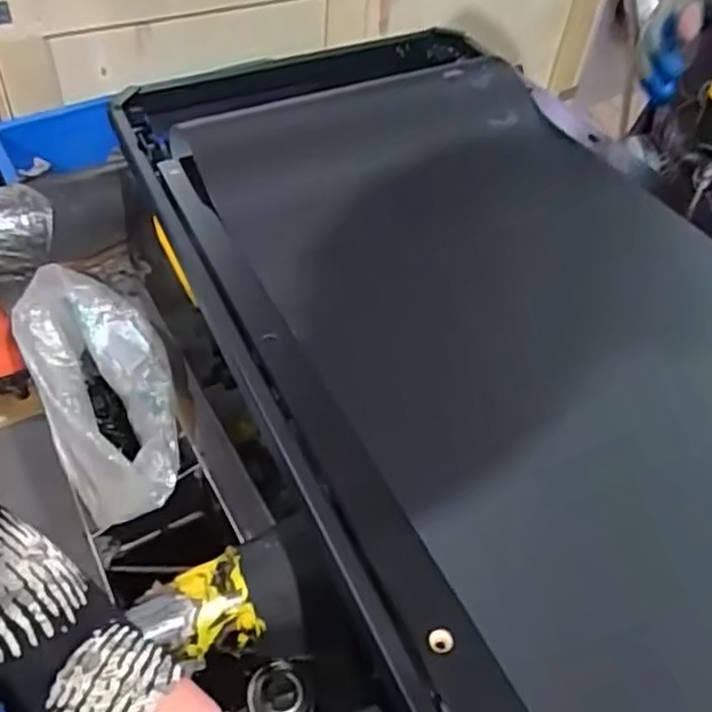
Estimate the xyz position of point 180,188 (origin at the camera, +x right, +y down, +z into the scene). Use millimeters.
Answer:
(-182, -173, 737)

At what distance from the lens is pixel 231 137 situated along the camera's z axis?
75.7 cm

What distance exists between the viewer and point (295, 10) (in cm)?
153.2

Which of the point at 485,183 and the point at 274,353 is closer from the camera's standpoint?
the point at 274,353

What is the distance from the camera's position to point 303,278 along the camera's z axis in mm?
703

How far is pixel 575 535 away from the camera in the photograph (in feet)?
2.099

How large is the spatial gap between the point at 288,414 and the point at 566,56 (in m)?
1.590

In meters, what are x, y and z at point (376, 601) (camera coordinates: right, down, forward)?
(0.011, 0.145, 0.441)

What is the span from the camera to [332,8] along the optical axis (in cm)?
147.8

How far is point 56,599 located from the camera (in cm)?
35.3

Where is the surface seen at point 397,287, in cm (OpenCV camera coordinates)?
(3.8, -6.6, 70.3)

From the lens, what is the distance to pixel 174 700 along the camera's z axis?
0.360 metres

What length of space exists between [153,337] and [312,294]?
200 millimetres

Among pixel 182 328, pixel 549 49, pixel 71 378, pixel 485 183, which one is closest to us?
pixel 485 183

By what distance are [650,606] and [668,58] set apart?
46.2 centimetres

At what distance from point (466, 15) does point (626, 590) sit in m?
1.586

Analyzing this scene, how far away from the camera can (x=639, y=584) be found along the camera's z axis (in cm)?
63.3

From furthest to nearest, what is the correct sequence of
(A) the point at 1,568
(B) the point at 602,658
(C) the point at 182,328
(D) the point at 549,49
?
(D) the point at 549,49
(C) the point at 182,328
(B) the point at 602,658
(A) the point at 1,568

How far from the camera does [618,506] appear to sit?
633 millimetres

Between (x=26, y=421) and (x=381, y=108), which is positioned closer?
(x=381, y=108)

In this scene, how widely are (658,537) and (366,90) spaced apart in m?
0.559

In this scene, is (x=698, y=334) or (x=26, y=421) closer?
(x=698, y=334)

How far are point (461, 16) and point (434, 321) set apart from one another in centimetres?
140.6
